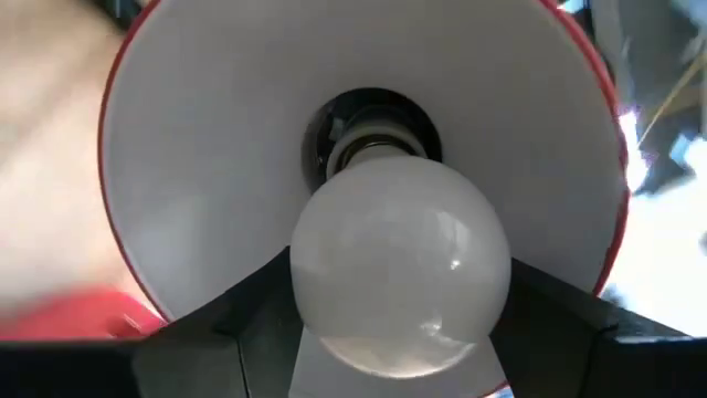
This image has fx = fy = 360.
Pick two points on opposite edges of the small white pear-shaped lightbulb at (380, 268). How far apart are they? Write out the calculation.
Real span ≈ 4.7 cm
Endpoints: (293, 277), (510, 256)
Span in the image = sqrt((510 - 293)^2 + (277 - 256)^2) = 218 px
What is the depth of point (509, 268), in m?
0.078
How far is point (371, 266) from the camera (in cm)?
7.0
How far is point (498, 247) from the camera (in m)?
0.074
